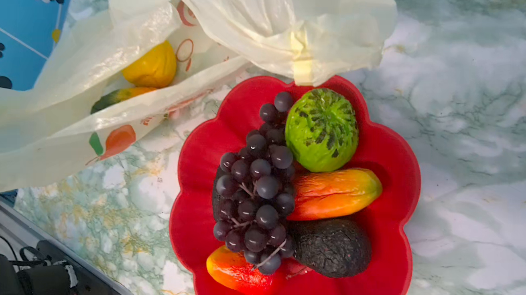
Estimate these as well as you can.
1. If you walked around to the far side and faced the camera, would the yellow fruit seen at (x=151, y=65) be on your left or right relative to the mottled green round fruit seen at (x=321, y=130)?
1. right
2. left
1.
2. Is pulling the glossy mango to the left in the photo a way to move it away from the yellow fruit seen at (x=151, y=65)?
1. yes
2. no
2.
